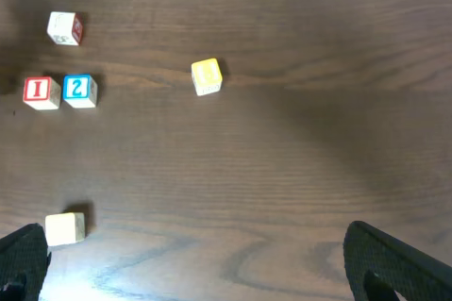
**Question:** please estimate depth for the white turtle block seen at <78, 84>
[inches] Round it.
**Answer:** The camera is 14 inches from the white turtle block seen at <78, 84>.

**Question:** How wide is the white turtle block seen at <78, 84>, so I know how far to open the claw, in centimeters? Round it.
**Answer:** Around 4 centimeters across.

